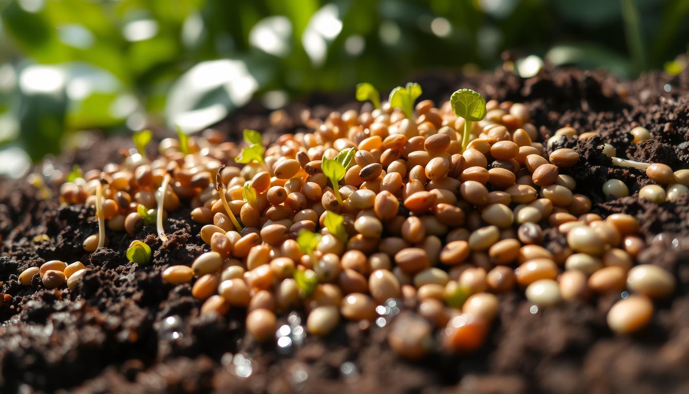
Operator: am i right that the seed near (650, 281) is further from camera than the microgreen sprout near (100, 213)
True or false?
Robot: False
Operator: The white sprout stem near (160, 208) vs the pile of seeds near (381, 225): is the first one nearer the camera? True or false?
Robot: False
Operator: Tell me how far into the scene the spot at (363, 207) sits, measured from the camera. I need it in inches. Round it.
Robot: It's roughly 5 inches from the lens.
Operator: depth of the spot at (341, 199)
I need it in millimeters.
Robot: 139 millimeters.
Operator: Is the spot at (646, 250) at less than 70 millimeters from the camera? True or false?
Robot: False
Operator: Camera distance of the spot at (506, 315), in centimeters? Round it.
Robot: About 12 centimeters from the camera.
